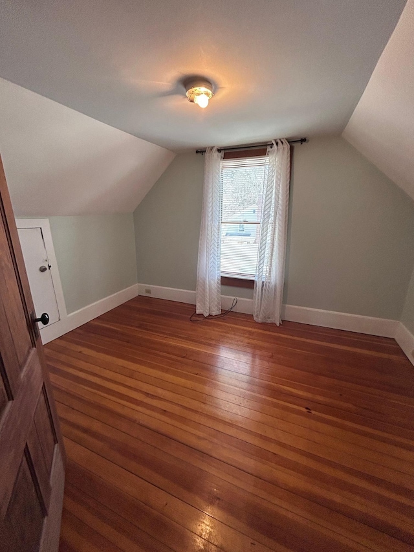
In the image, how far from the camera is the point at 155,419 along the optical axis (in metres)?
1.72

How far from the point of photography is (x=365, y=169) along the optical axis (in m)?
2.41

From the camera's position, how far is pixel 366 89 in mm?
1447

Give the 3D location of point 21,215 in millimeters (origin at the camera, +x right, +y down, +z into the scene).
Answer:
(-1848, -604, 2350)

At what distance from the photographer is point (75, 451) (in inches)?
59.1

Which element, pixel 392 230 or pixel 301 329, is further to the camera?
pixel 301 329

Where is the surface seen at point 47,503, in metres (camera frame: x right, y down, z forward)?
(-0.68, 0.97, 1.01)

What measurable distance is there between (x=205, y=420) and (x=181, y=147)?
9.40ft

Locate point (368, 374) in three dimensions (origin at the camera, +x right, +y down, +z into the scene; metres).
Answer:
(1.46, 0.89, 2.14)

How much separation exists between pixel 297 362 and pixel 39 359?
2.11 metres

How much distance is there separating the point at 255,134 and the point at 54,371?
120 inches

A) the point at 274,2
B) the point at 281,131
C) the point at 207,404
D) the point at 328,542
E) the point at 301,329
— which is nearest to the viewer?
the point at 274,2

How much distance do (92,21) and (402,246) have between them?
9.76 feet

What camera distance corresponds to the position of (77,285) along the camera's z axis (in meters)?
3.02

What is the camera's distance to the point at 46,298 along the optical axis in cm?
264

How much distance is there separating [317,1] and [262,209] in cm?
196

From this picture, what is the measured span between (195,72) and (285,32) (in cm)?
51

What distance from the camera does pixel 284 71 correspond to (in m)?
1.31

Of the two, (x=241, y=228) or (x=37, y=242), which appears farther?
(x=241, y=228)

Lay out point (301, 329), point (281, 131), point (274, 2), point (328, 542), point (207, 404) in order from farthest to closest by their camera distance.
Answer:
point (301, 329), point (281, 131), point (207, 404), point (328, 542), point (274, 2)

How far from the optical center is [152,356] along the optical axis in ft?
8.02

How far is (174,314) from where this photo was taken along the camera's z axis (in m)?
3.37

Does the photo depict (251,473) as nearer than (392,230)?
Yes
